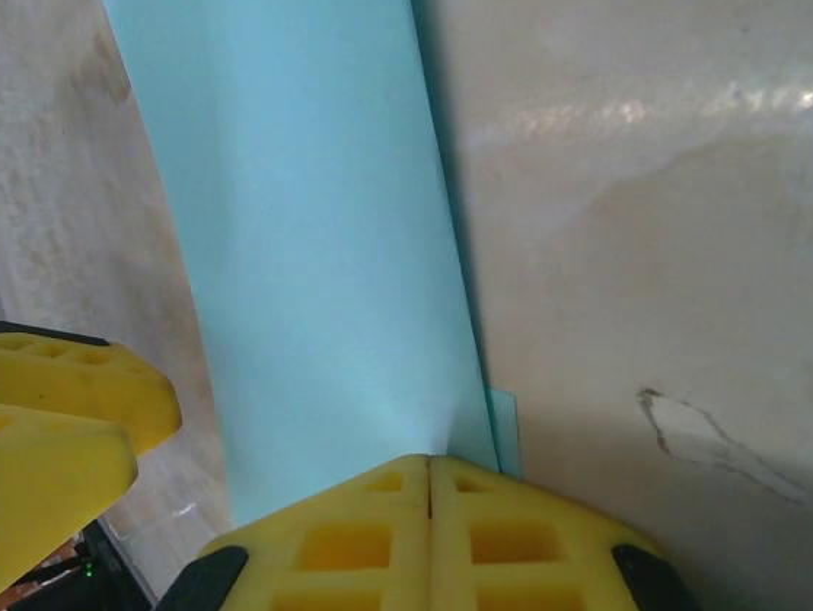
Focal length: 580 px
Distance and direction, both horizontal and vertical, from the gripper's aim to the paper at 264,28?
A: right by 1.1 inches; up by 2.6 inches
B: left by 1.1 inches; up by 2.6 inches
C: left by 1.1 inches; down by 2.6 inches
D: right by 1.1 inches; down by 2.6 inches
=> B
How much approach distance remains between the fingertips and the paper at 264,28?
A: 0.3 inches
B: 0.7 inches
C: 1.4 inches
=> C
